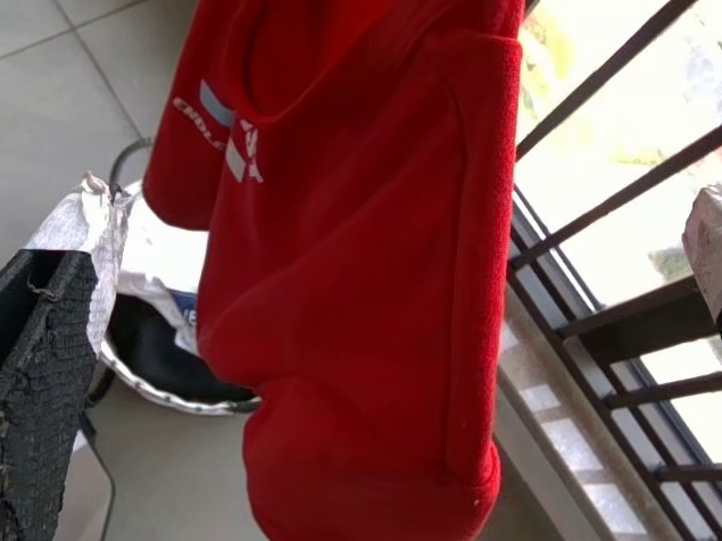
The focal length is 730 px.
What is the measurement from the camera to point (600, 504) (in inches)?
43.74

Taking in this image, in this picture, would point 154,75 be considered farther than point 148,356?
Yes

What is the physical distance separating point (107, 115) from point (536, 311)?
89.2cm

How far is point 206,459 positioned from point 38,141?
675 mm

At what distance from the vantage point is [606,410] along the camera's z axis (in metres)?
1.10

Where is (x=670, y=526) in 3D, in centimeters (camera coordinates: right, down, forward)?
(44.2, 36.7, 108.5)

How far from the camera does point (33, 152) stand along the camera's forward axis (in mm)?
1376

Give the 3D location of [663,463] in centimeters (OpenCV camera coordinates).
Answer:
(43.7, 27.9, 109.3)

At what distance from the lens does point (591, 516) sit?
3.635 feet

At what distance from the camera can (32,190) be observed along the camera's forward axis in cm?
135.8

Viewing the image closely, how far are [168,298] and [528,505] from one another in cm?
71.0

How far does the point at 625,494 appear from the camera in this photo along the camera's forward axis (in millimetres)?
1130

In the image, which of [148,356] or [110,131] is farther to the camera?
[110,131]

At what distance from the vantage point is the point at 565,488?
1.17 meters

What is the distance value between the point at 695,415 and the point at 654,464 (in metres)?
0.11

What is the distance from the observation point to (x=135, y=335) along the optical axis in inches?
40.46

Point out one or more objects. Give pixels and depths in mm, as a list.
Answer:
- laundry basket [165, 386]: 997 mm
